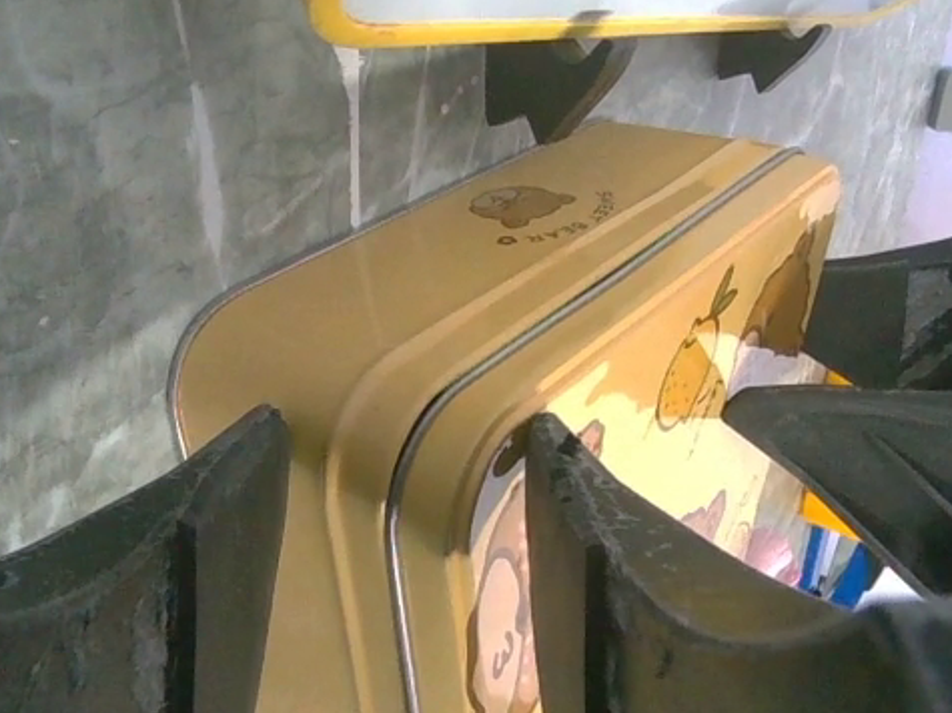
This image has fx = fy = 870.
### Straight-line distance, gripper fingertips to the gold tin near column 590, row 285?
Approximately 53 millimeters.

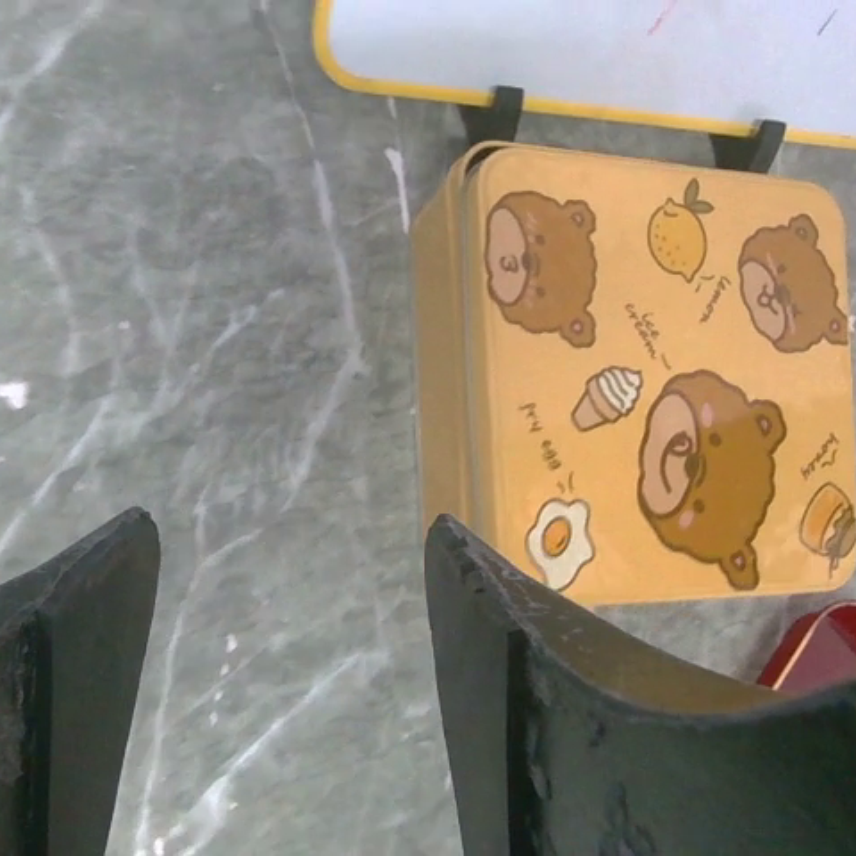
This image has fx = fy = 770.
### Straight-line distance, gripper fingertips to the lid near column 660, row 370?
Approximately 225 millimeters.

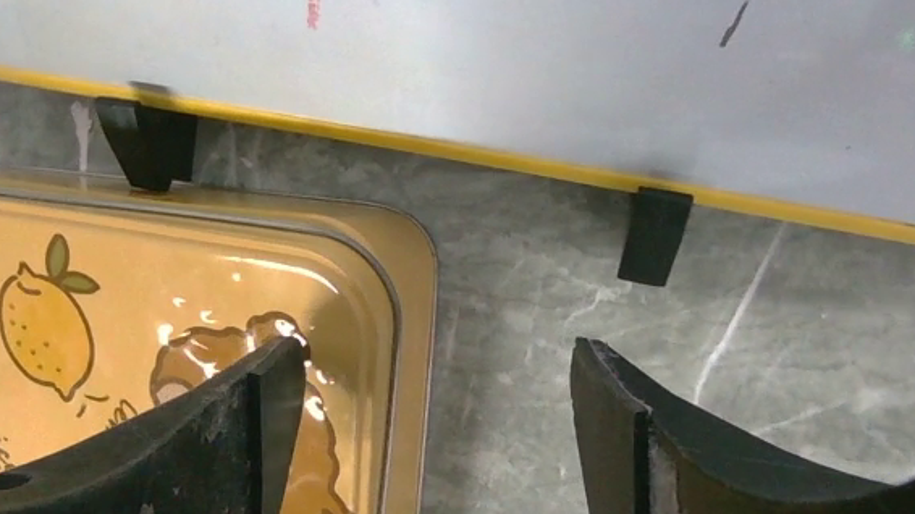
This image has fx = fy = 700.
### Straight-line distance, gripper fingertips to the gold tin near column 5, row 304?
Approximately 113 millimeters.

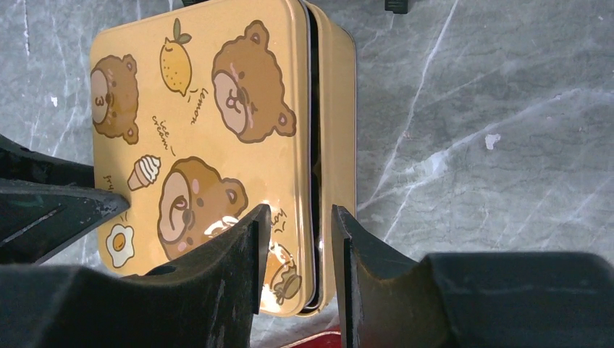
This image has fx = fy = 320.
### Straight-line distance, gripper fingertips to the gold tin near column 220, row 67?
Approximately 95 millimeters.

